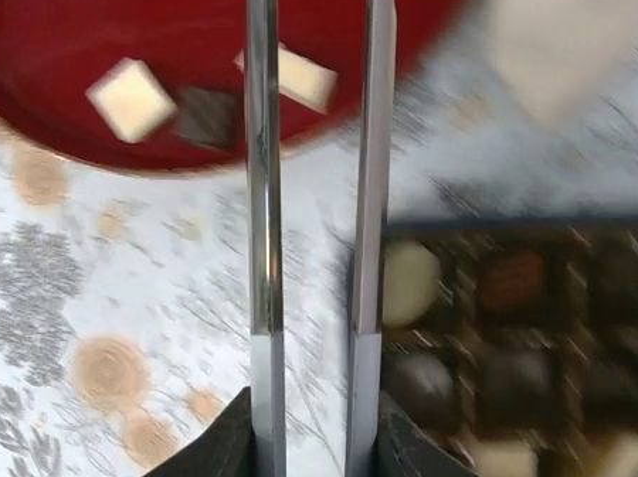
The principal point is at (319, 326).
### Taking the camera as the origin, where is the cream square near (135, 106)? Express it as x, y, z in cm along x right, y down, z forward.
(-8.2, -9.9, 27.3)

